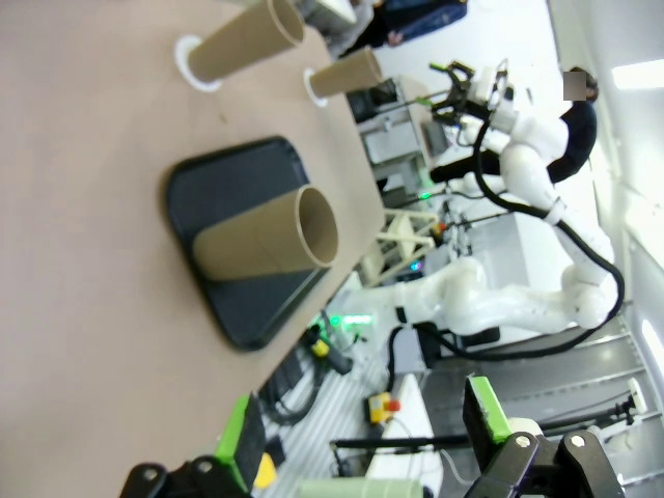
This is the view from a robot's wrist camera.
### How far from the camera would you say the black tray at [244, 176] is? No need to be exact.
0.5 m

### Given the spot at [424, 153] and the spot at [203, 332], return the one closer to the camera.
the spot at [203, 332]

### Pick the nearer of the spot at [197, 371] and the spot at [34, 66].
the spot at [34, 66]

### Give me the range from the camera to the spot at [374, 140]. No need to be exact.
2.8 m

### What's the distance between the spot at [203, 332] and the spot at [604, 186]? No need to be exact.
4.4 m

### How far are the spot at [374, 140] and the black tray at [244, 176] from each other? No need to be exact.
2.4 m

